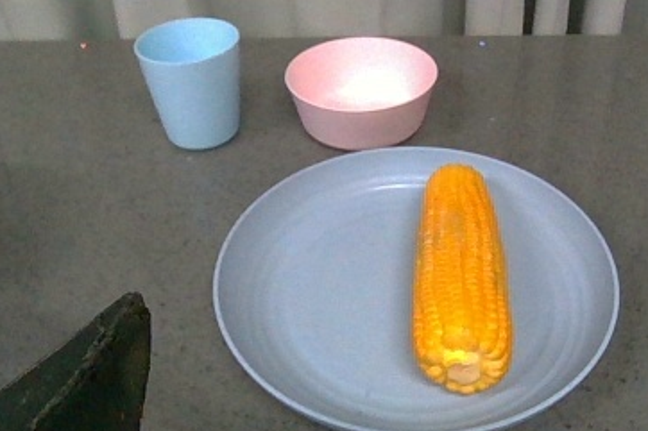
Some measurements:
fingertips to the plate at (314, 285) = 0.327m.
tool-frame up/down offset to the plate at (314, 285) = Down 0.209m.
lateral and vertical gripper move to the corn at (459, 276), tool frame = Right 0.030m, down 0.168m.
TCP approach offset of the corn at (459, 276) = 0.206m.
